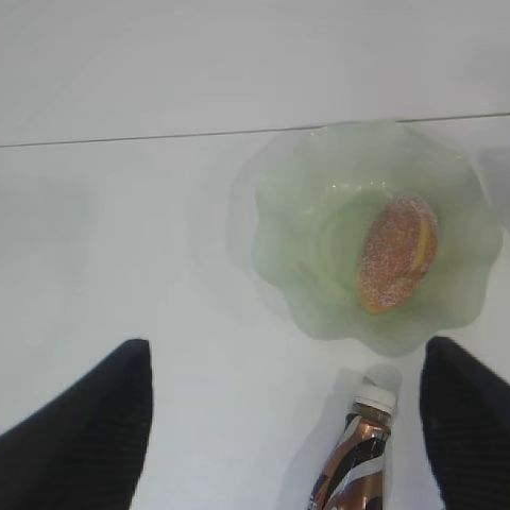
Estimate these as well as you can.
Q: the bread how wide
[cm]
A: 5.7
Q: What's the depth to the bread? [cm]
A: 44.5
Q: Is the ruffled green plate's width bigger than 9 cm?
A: Yes.
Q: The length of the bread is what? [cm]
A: 11.3
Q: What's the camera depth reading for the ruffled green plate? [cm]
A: 51.9
